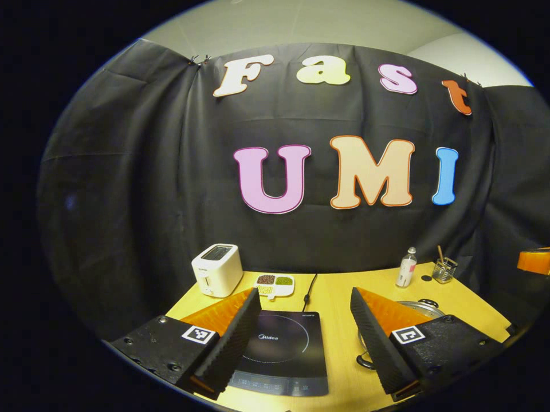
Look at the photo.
Is the divided dish at pixel (274, 284) nearer than 27 centimeters to the camera or not? (Y/N)
N
depth from camera for the pot at pixel (420, 306)
Round it.
Around 31 centimeters
distance camera the bottle at pixel (406, 268)
Round it.
Around 48 centimeters
What's the length of the vector from the yellow table at pixel (334, 297) to the white toaster at pixel (217, 269)? Round it.
Around 41 centimeters
Guess how far the white toaster at pixel (217, 269) is from the lens. Round it.
Around 54 centimeters
From this vantage point, how far off is pixel (387, 264)? Round it.
Around 64 centimeters
Depth check: which is nearer the camera, the yellow table at pixel (334, 297) or pixel (322, 260)?
The yellow table at pixel (334, 297)
Are the camera and pixel (392, 84) separated by more than 30 centimeters? (Y/N)
Y
